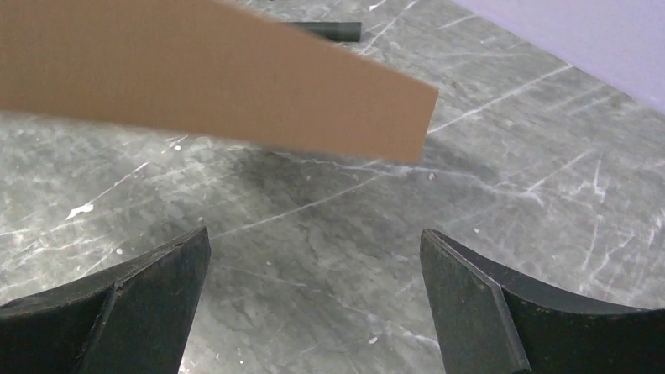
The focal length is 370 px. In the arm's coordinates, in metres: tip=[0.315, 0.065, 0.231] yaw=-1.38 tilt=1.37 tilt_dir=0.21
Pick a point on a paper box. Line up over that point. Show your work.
Paper box: at (155, 60)
Where the gripper would land: (344, 326)
Gap right in the image ≈ -0.055 m
Gap up in the image ≈ 0.053 m
Image right, in the arm's axes = (cos(yaw), sin(yaw)) = (cos(-1.38), sin(-1.38)) = (0.190, -0.982)
Image up, in the arm's axes = (-sin(yaw), cos(yaw)) = (0.982, 0.190)
Move = gap right × image right + gap up × image up = -0.055 × (0.190, -0.982) + 0.053 × (0.982, 0.190) = (0.042, 0.064) m
New position = tip + move = (0.315, 0.065) + (0.042, 0.064) = (0.357, 0.129) m
Length of the move = √(0.042² + 0.064²) = 0.077 m
Lined up before moving (within 0.02 m)? 0.077 ≥ 0.02, so no
